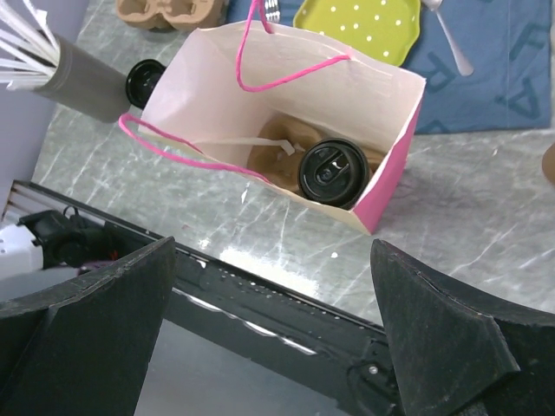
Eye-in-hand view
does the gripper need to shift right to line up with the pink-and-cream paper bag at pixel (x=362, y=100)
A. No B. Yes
B
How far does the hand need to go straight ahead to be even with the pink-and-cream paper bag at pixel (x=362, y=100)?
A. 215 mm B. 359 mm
A
